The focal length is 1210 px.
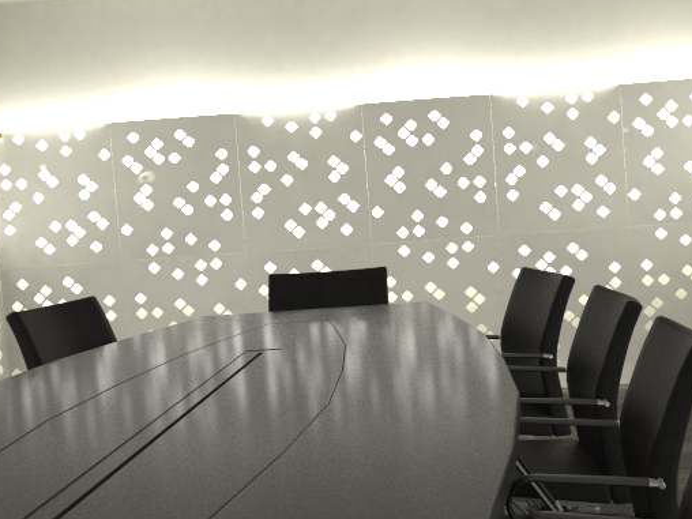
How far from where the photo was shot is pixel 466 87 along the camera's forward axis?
568 cm

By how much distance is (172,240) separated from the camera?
18.9 feet

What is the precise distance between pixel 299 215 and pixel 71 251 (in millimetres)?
1095

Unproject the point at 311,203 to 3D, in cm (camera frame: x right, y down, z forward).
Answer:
(-16, -26, 566)

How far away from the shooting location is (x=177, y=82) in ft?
19.2

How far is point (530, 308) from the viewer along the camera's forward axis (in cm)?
355

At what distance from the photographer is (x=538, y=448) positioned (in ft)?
9.44

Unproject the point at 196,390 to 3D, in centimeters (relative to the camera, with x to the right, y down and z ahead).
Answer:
(-30, 27, 249)

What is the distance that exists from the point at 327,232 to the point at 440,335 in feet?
8.78

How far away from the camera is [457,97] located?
5.53 metres

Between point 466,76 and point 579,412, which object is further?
point 466,76

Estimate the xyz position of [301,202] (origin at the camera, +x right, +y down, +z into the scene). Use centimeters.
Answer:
(-20, -27, 566)

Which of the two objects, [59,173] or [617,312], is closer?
[617,312]

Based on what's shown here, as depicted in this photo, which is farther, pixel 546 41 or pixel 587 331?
pixel 546 41

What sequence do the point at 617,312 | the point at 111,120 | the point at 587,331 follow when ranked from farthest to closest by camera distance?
1. the point at 111,120
2. the point at 587,331
3. the point at 617,312

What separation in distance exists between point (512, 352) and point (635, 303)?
3.49ft

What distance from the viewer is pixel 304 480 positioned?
1650 mm

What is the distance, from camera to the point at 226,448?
1.89 meters

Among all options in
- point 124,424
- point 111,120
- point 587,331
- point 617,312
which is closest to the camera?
point 124,424

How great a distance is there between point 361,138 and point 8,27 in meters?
1.80

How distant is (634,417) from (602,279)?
11.0 ft

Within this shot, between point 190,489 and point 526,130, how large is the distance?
4123 mm

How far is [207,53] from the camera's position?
5.81m
